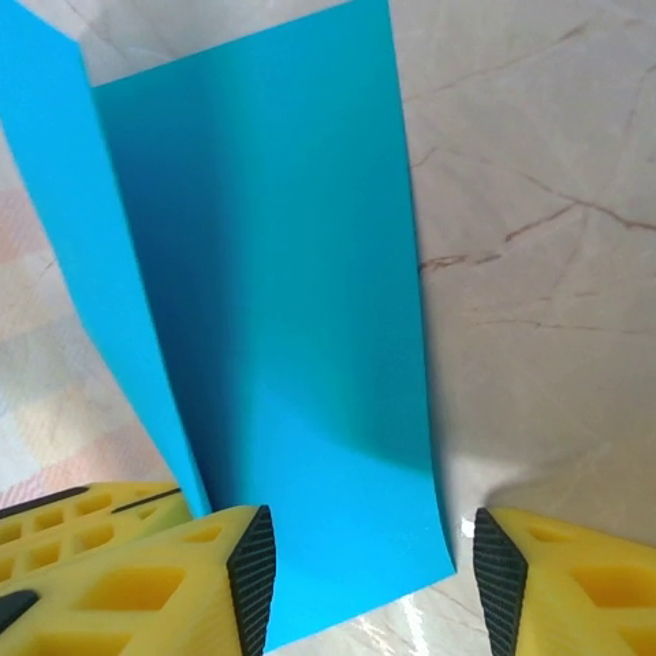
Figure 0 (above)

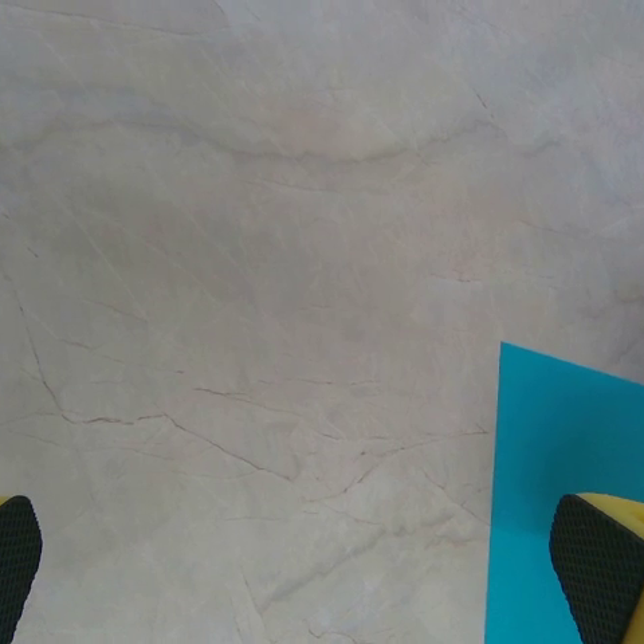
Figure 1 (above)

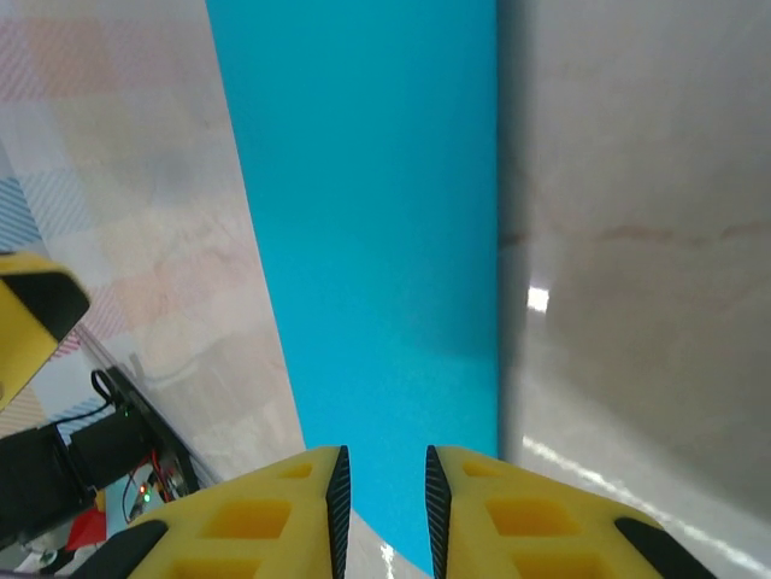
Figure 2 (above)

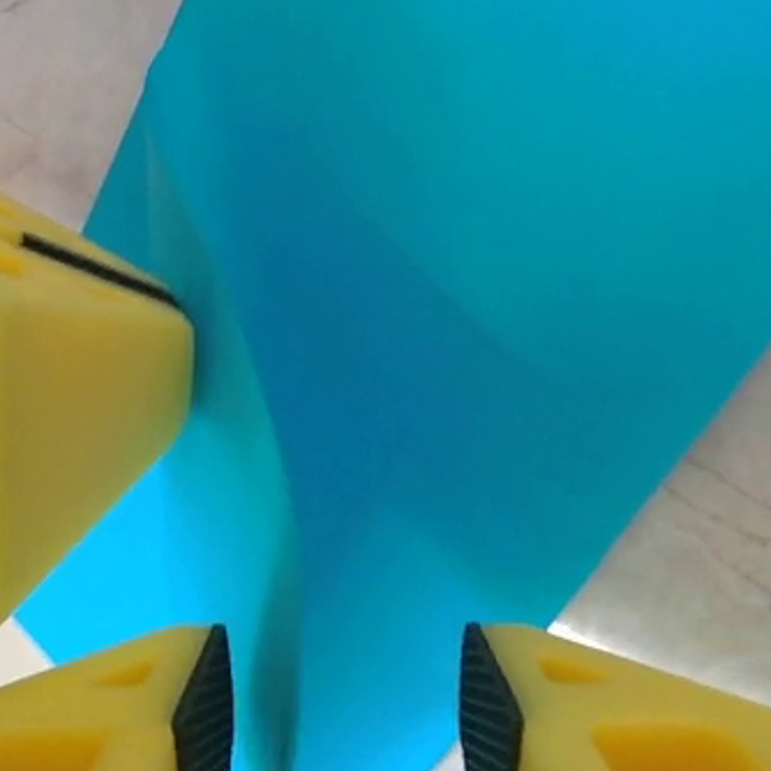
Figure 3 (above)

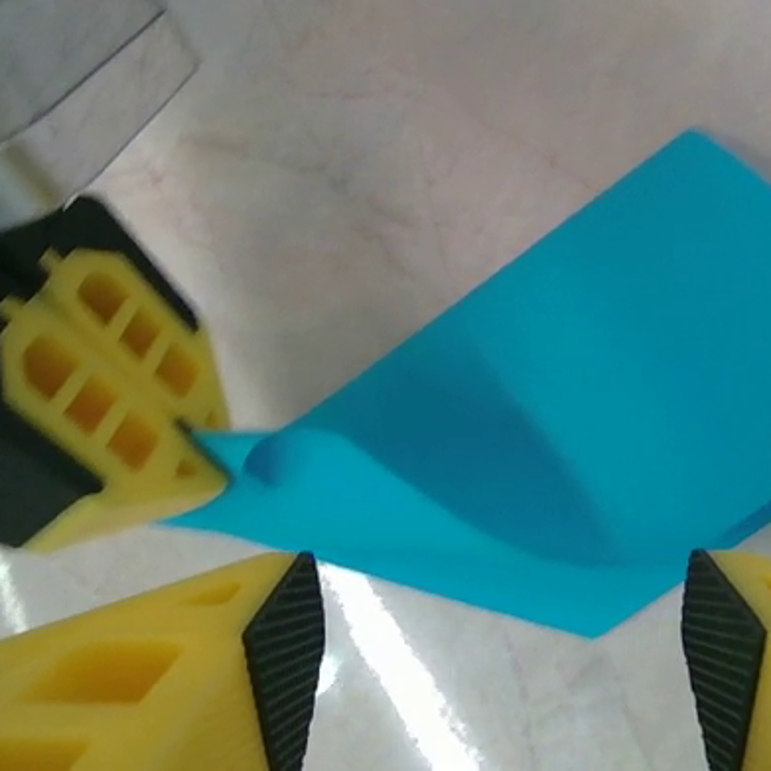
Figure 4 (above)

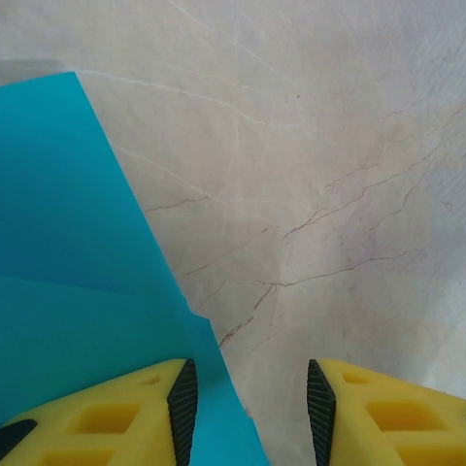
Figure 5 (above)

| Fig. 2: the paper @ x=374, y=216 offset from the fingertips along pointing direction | 49 mm |
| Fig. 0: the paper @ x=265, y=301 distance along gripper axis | 24 mm |
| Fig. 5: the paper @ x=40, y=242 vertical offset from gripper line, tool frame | 39 mm up |
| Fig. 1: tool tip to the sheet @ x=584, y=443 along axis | 177 mm |
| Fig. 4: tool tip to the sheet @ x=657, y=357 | 114 mm |
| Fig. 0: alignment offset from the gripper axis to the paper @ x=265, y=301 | 21 mm left, then 33 mm up |
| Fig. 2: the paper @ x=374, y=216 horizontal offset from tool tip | 3 mm left |
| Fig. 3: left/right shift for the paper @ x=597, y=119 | 30 mm right |
